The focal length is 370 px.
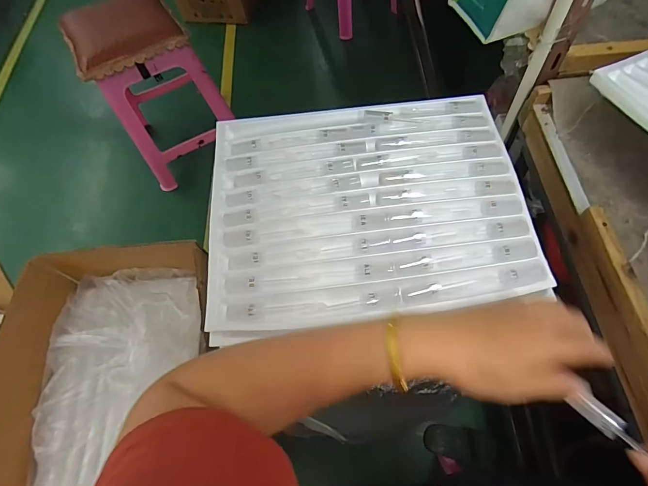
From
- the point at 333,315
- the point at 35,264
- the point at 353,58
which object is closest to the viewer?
the point at 333,315

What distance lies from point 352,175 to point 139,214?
117.0 centimetres

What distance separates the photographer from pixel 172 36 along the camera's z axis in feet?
3.439

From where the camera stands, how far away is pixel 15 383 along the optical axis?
701 millimetres

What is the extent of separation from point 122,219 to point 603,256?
144.4 centimetres

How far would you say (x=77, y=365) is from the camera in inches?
28.97

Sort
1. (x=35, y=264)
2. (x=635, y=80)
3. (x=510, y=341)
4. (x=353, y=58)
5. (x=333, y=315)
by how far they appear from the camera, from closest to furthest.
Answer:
(x=510, y=341), (x=333, y=315), (x=635, y=80), (x=35, y=264), (x=353, y=58)

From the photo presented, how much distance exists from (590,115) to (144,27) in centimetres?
109.0

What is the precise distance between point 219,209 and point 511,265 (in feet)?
1.173

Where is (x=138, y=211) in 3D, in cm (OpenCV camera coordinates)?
(-65.9, -11.2, 141.3)

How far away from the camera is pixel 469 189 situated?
465mm

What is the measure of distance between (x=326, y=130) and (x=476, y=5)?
0.262 m

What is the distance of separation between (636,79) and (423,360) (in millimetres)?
503

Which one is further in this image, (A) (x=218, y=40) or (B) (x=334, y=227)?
(A) (x=218, y=40)

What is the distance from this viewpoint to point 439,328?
265 mm

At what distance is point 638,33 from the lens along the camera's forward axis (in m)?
0.586

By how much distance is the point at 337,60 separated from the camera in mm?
1647

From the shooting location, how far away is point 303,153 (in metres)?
0.513

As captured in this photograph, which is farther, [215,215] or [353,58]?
[353,58]

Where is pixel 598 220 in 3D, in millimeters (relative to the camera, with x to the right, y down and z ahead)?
(356, -29, 451)

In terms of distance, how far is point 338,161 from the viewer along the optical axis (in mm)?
494

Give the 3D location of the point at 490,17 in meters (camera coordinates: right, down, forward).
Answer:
(0.220, -0.297, 0.473)

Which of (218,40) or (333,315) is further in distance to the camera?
(218,40)
